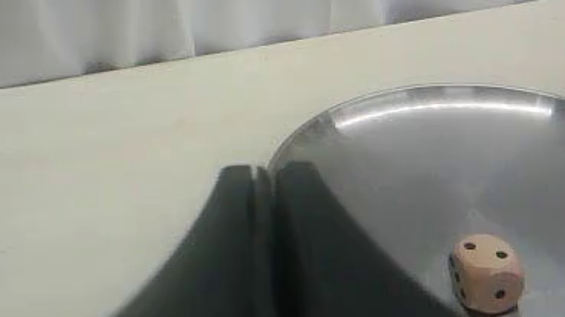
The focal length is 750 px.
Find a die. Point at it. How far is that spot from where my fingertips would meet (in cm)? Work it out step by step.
Where the fingertips would meet: at (277, 252), depth ≈ 12.0 cm
Die: at (486, 265), depth ≈ 36.7 cm
Forward = object depth - fingertip depth = 36.7 - 12.0 = 24.7 cm
Right of the fingertips ≈ 10.4 cm
Down from the fingertips ≈ 7.2 cm
Total distance = √(forward² + right² + down²) = √(24.7² + 10.4² + 7.2²) = 27.8 cm
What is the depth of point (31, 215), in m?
0.494
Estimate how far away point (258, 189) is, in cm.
10.6
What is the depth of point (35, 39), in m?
0.664
